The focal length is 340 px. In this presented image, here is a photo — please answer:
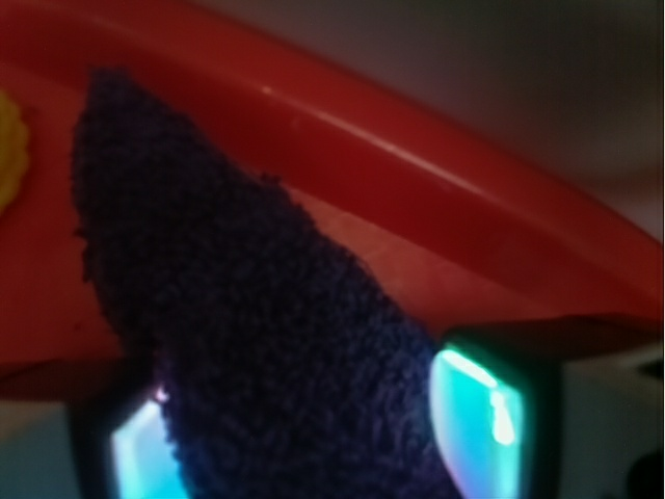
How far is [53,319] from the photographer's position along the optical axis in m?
0.061

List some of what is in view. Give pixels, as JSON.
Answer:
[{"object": "fuzzy rag", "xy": [261, 344]}]

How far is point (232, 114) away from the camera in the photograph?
2.79 inches

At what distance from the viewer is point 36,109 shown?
0.238 ft

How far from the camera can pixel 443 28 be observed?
0.089 m

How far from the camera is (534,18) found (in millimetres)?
94

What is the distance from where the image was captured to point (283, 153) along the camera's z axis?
73 millimetres
